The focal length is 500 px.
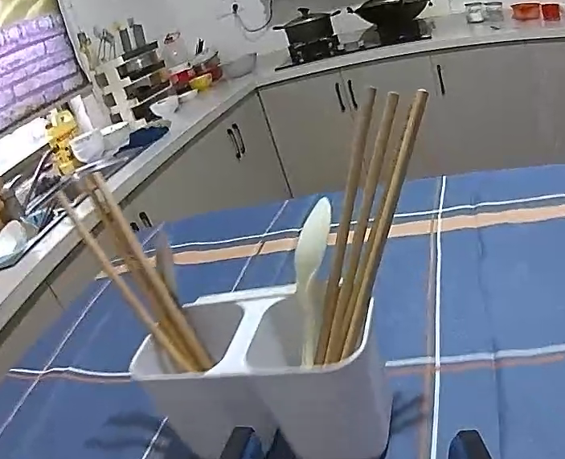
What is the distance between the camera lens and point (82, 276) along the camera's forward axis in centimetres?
108.5

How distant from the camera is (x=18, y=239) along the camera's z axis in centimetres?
116.3

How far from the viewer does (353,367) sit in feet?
0.793

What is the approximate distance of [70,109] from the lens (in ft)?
6.026

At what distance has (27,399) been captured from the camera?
0.469 meters

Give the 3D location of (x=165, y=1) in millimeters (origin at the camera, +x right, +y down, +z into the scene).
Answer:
(-704, -1341, 2615)

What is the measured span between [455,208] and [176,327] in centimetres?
34.7

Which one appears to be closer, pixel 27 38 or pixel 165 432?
pixel 165 432

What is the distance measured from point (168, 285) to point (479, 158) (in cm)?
202.6

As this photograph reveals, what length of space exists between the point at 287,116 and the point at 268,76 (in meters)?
0.209

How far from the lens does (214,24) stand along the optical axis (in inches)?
103.52

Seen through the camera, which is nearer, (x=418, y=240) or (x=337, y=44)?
(x=418, y=240)

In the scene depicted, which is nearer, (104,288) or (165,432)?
(165,432)

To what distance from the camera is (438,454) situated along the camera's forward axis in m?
0.270

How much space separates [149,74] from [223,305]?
6.615 ft

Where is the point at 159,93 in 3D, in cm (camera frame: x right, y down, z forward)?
(-56.6, -62.7, 215.4)

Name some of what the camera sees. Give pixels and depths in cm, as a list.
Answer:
- white two-compartment holder (274, 384): 25.3 cm

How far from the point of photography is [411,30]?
7.030ft
